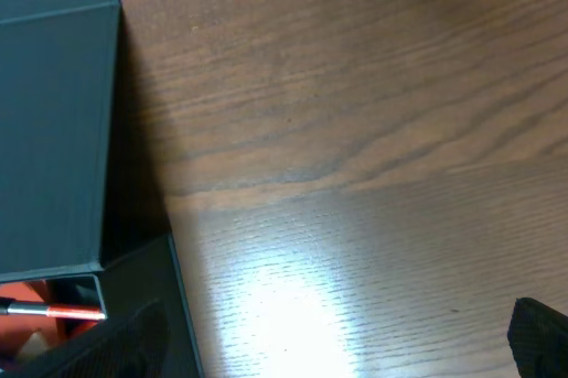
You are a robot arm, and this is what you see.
Query: Quick one: in the hand's frame, is the lid at (x=51, y=36) up or down from the tool line, and how far in meters?
Result: 0.070 up
Query: Work out how far left or right the lid at (x=51, y=36) is from the claw. I need it in meters.
Result: 0.200 left
Query: how far till the fingertips are even with the lid at (x=51, y=36)
I need it in meters.
Result: 0.197
